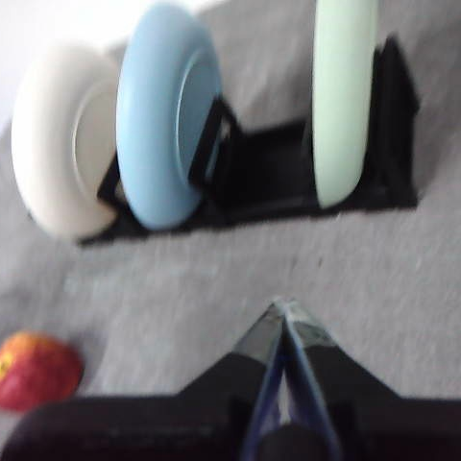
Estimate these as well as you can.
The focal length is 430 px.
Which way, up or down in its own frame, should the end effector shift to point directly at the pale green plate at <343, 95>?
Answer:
up
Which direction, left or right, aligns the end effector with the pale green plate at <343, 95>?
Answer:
right
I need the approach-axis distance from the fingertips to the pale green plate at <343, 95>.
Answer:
about 0.125 m
